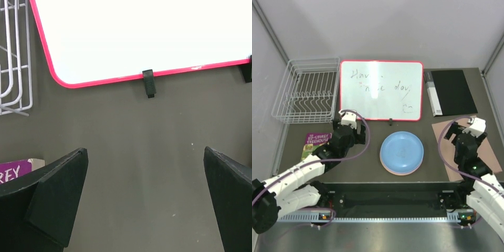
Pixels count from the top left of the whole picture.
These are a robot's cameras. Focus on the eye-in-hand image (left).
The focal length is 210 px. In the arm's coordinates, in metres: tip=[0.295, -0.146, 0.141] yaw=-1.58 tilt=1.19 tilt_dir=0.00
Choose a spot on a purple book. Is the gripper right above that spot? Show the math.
Purple book: pixel (1, 172)
Spot straight below the gripper: (146, 170)
Error right in the picture ~ -0.177 m
Error up in the picture ~ -0.006 m
Picture right, in the arm's axes = (cos(yaw), sin(yaw)) = (cos(-1.58), sin(-1.58)) = (-0.009, -1.000)
Picture up, in the arm's axes = (-sin(yaw), cos(yaw)) = (1.000, -0.009)
Move = error right * picture right + error up * picture up = -0.177 * (-0.009, -1.000) + (-0.006) * (1.000, -0.009) = (-0.004, 0.177) m
New position = tip + move = (0.295, -0.146) + (-0.004, 0.177) = (0.291, 0.031) m
Distance to move = sqrt((-0.004)**2 + 0.177**2) = 0.177 m
Lined up (within 0.02 m)? 0.177 >= 0.02, so no
